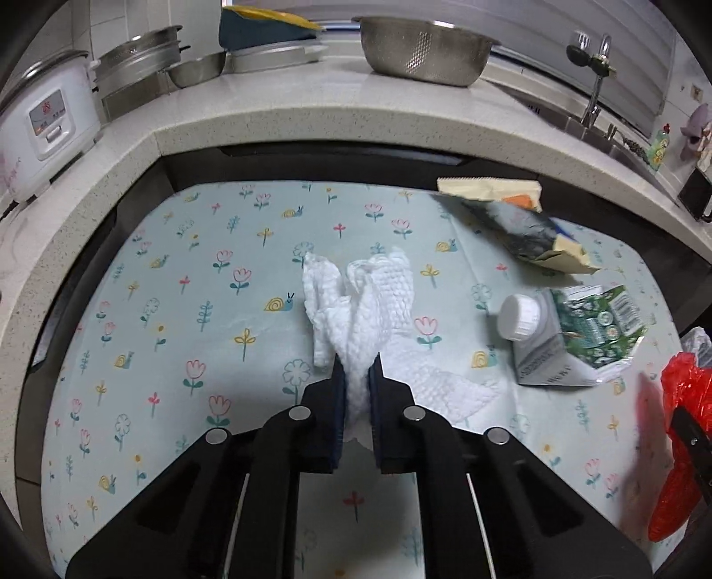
Estimate how far from the lens the flowered cloth seen at (200, 275) is. [mm] A rough figure will do.
=> around 192 millimetres
What's the camera's distance to the torn wrapper seen at (516, 226) in mm? A rough figure will do.
=> around 187 millimetres
Of the crumpled white paper towel seen at (363, 311) and the surface at (418, 71), is the latter farther from the camera? (Y/N)
=> Y
What distance is the surface at (427, 58) from the camera at in mm? A rough figure will do.
=> around 306 millimetres
How far does the camera sit from the surface at (417, 225) in mm? A rough figure will do.
=> around 225 millimetres
What is the direct line distance between the torn wrapper seen at (516, 226) and the flowered cloth seen at (200, 275) in mm? A rough figure will do.
=> around 253 millimetres
Guess how far the surface at (560, 384) is from the lens. [mm] A rough figure will do.
=> around 125 millimetres
